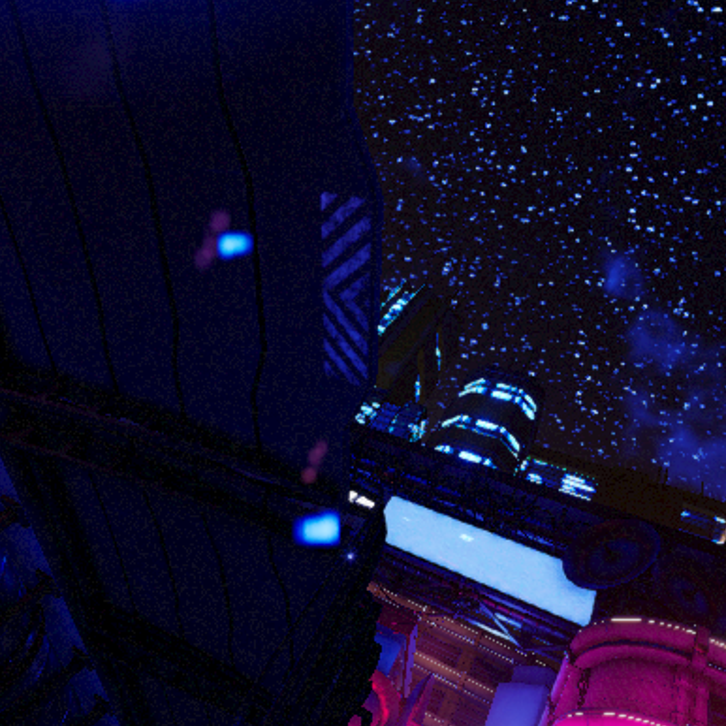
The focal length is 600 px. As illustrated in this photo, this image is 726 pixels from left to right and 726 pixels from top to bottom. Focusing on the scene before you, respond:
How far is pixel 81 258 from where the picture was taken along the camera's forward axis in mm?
4864

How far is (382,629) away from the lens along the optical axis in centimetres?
3623

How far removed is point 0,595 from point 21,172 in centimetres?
592

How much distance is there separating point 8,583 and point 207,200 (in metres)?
6.78

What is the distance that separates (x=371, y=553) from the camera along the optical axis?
4.91 metres

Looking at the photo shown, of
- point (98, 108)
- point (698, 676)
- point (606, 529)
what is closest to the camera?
point (98, 108)

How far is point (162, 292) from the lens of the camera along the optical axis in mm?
4658

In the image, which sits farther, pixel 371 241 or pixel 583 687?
pixel 583 687

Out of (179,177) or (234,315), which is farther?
(234,315)

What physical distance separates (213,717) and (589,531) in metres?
30.0

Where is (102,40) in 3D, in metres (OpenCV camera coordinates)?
(-1.69, -2.08, 3.67)

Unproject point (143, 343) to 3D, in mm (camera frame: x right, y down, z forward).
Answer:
(-1968, -180, 5113)

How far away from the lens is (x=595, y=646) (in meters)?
29.5

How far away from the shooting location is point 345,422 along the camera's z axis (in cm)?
443

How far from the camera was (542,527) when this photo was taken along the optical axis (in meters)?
40.3

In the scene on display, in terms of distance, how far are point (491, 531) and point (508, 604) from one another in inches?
248

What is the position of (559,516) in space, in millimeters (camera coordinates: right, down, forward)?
(12008, 9698, 40528)

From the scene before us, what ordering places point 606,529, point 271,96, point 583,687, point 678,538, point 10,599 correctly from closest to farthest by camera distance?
point 271,96, point 10,599, point 583,687, point 606,529, point 678,538

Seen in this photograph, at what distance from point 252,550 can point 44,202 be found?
387cm

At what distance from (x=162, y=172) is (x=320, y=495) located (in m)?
2.73

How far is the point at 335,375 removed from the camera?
423 centimetres

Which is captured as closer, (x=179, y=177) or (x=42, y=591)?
(x=179, y=177)

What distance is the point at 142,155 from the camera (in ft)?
13.2
